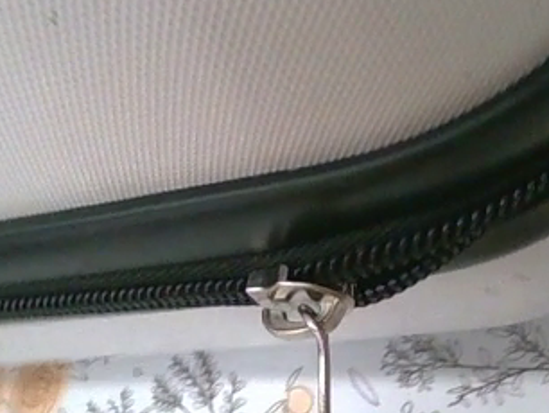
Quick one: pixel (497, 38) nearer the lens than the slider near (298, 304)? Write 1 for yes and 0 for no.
1
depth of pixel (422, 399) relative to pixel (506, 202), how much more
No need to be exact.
4 inches
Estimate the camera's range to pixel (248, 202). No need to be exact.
3 inches
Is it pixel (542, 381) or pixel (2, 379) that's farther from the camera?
Pixel (2, 379)
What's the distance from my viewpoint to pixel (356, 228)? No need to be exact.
4 inches
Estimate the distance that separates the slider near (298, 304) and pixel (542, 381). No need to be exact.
4 inches
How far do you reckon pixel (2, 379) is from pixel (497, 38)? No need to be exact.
11 inches
